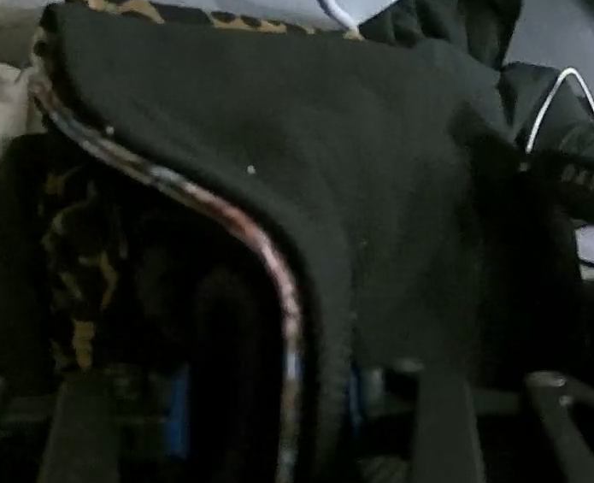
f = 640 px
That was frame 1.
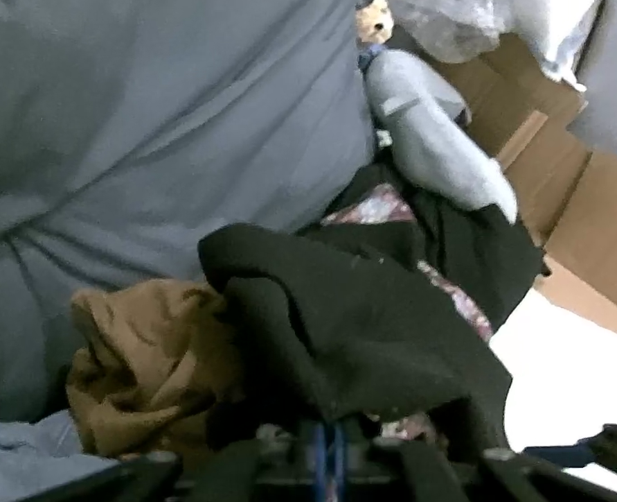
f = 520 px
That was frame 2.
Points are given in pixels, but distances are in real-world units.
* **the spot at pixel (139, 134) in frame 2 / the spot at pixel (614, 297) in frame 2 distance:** 739mm
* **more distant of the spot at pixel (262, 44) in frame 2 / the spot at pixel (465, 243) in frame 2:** the spot at pixel (465, 243) in frame 2
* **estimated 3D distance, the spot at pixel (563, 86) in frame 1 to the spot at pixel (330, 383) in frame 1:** 420mm
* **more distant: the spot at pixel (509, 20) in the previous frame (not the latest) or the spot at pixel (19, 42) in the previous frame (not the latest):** the spot at pixel (509, 20) in the previous frame (not the latest)
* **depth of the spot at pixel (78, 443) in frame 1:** 77mm
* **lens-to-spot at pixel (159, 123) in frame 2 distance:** 394mm
